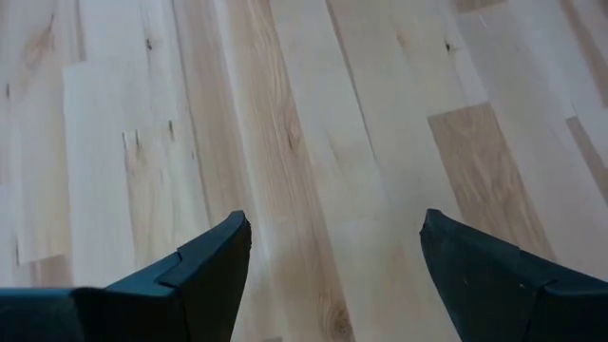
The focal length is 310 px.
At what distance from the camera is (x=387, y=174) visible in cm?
20.9

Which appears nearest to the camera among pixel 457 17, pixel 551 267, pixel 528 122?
pixel 551 267

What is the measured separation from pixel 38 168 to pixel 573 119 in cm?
38.5

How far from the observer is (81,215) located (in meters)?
0.215

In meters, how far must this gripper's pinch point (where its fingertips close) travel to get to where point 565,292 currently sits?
0.066

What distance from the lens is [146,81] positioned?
23.8 cm

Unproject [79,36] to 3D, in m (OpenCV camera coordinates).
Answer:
(-0.189, -0.114, 0.253)

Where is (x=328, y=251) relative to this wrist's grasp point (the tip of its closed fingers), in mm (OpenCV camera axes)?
(4, 31, 90)

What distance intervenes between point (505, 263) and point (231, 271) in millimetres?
68

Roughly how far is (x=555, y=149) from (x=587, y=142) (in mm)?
22

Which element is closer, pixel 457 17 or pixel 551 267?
pixel 551 267

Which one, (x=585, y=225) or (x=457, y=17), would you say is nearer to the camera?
(x=585, y=225)

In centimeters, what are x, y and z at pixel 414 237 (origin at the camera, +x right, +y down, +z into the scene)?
(7.0, 4.1, 19.8)

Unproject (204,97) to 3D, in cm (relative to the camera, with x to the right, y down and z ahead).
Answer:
(-7.7, -5.8, 23.2)

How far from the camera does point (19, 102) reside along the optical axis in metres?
0.241

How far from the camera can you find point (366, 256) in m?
0.197

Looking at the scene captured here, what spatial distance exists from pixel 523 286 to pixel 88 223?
0.815 feet

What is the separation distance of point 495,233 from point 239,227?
0.576ft

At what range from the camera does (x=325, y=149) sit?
8.50 inches

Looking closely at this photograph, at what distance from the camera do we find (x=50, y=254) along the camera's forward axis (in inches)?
8.22

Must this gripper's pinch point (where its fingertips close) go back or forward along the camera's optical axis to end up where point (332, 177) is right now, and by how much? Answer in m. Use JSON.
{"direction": "forward", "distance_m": 0.101}

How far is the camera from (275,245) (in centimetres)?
20.3

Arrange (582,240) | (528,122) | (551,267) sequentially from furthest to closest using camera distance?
(528,122) → (582,240) → (551,267)

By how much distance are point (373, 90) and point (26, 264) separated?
0.270 m

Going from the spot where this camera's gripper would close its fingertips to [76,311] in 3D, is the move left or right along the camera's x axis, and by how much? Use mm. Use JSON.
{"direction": "left", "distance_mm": 37}

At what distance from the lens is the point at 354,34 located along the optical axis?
0.774 feet

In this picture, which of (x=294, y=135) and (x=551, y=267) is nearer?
(x=551, y=267)
